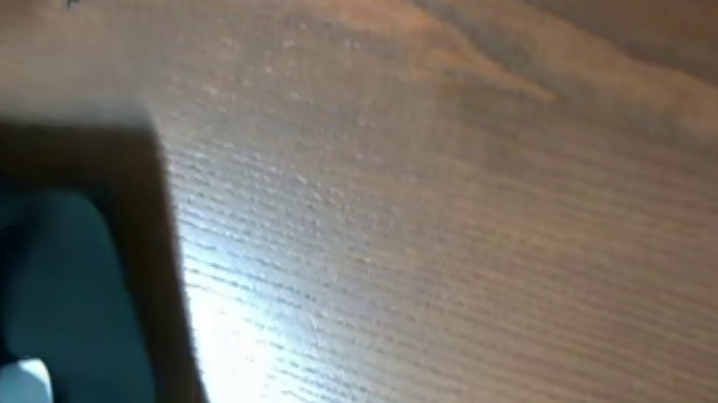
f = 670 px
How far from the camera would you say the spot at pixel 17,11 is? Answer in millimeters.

~226 mm

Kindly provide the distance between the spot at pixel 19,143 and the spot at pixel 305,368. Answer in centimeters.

~13.0 cm

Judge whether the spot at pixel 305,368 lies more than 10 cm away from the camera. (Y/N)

Y

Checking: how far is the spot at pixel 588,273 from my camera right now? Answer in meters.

~0.231 m

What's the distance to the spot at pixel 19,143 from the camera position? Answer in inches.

~9.1 in

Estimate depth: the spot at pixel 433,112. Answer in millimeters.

~226 mm

